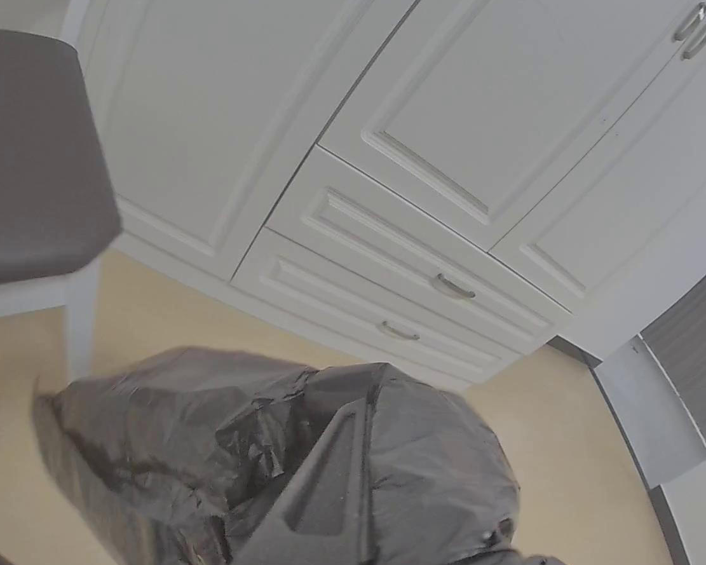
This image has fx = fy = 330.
Input: Estimate the camera's range to pixel (139,9). [inches]
Output: 12.9 inches
Input: What is the depth value of pixel (543,512) in inches?
Output: 34.0 inches
Input: Distance of pixel (462,112) from the lens in inches?
Output: 17.5 inches
Input: Pixel (609,119) — depth in inches?
Output: 17.0 inches
